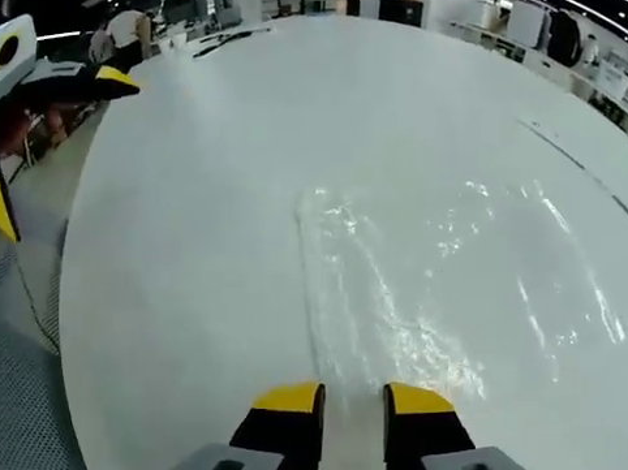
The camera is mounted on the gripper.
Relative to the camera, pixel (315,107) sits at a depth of 30.2 cm.
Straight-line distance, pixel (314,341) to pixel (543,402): 13.8 cm.
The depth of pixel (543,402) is 8.9 cm.
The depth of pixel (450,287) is 14.5 cm.
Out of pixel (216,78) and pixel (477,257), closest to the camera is pixel (477,257).
